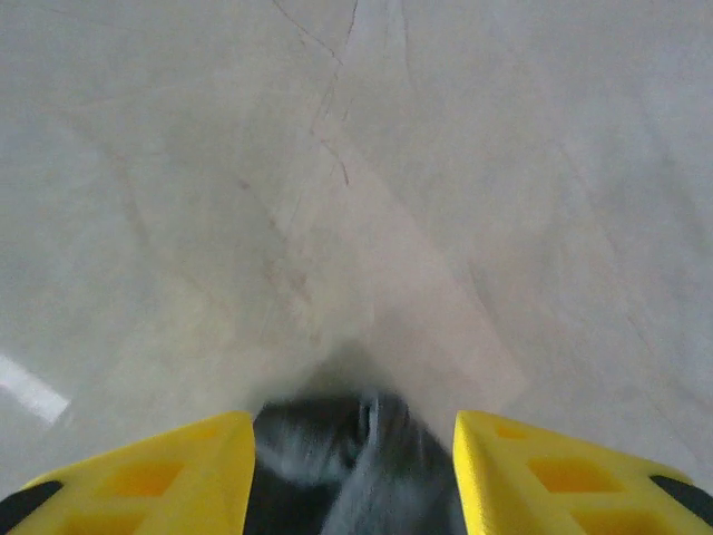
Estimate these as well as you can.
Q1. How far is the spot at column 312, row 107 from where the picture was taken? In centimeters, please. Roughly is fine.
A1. 12

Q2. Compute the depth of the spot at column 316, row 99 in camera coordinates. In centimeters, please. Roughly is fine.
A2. 12

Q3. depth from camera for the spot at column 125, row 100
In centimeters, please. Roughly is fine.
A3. 11

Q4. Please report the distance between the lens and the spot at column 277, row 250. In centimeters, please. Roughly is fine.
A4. 13

